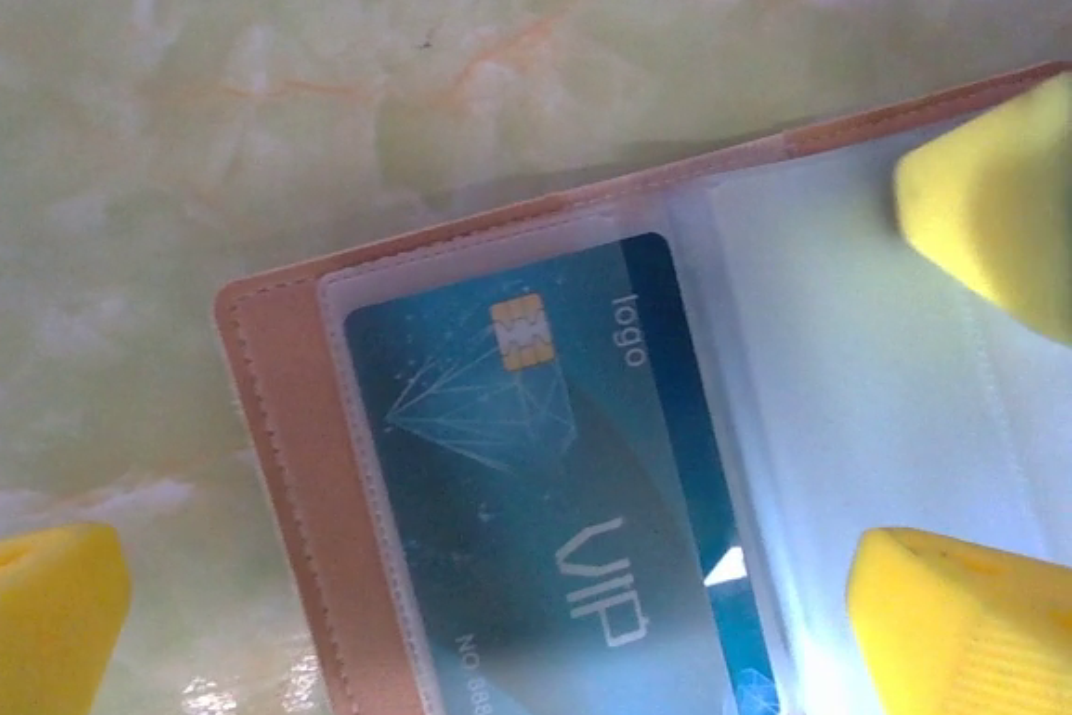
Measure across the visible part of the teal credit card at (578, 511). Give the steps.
True size: about 5.5 cm
Edges: (403, 554), (723, 476)
Size in the image = sqrt((723 - 403)^2 + (554 - 476)^2) = 329 px
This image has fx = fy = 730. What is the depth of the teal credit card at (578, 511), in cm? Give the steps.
Depth = focal length * true size / size in the image = 730 * 5.5 / 329 = 12.2 cm
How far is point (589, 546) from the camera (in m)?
0.120
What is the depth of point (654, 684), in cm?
12.2
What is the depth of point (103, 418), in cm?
12.1
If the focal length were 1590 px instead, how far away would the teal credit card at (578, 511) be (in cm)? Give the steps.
Depth = focal length * true size / size in the image = 1590 * 5.5 / 329 = 26.6 cm
